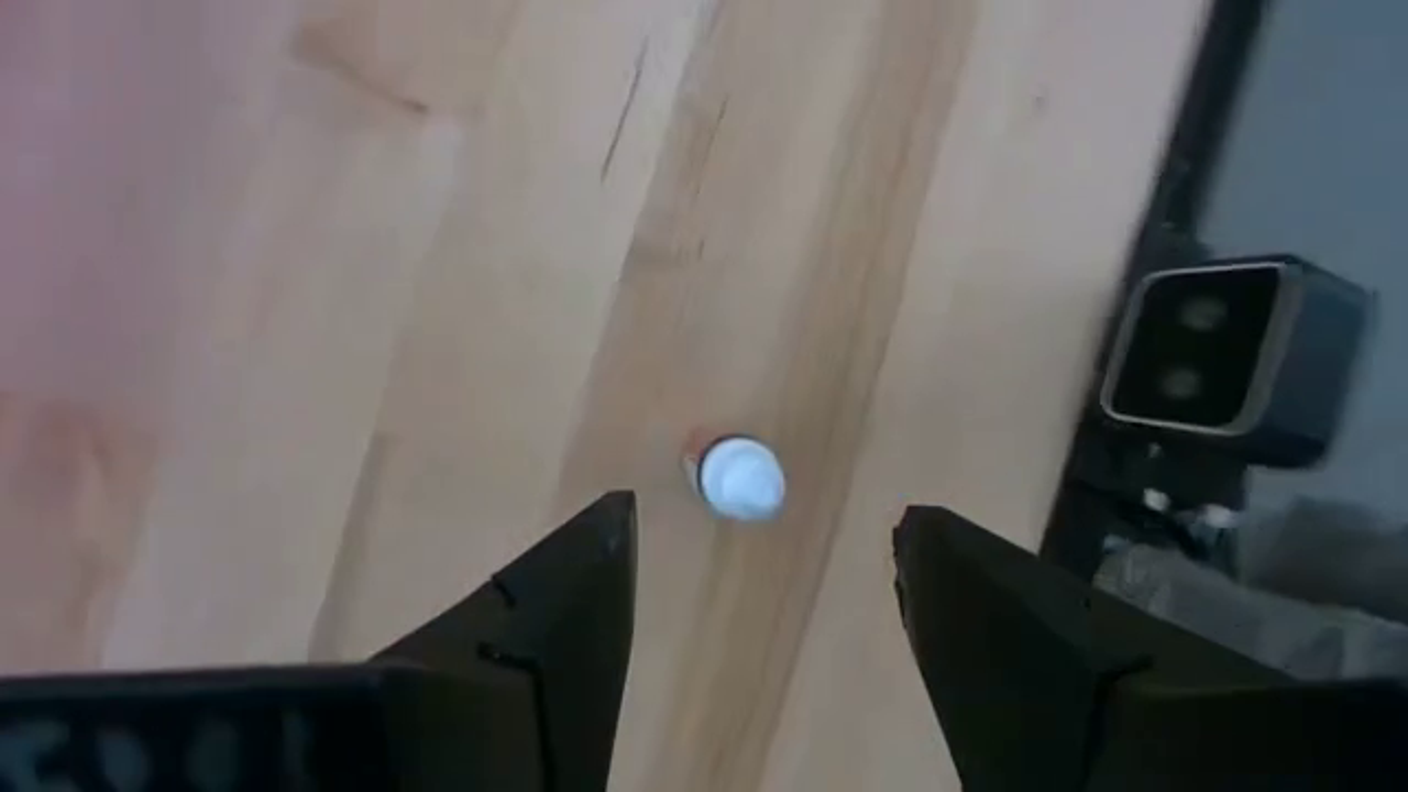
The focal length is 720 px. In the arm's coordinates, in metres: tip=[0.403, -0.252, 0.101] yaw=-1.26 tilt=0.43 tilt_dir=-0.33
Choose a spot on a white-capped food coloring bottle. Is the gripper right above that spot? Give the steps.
White-capped food coloring bottle: at (740, 478)
Where the gripper would land: (681, 479)
Error right in the picture ≈ 0.011 m
Error up in the picture ≈ 0.002 m
Picture right, in the arm's axes = (cos(yaw), sin(yaw)) = (cos(-1.26), sin(-1.26)) = (0.306, -0.952)
Picture up, in the arm's axes = (-sin(yaw), cos(yaw)) = (0.952, 0.306)
Move = error right * picture right + error up * picture up = 0.011 * (0.306, -0.952) + 0.002 * (0.952, 0.306) = (0.005, -0.010) m
New position = tip + move = (0.403, -0.252) + (0.005, -0.010) = (0.408, -0.262) m
Distance to move = sqrt(0.005^2 + (-0.010)^2) = 0.011 m
Lined up (within 0.02 m)? 0.011 < 0.02, so yes
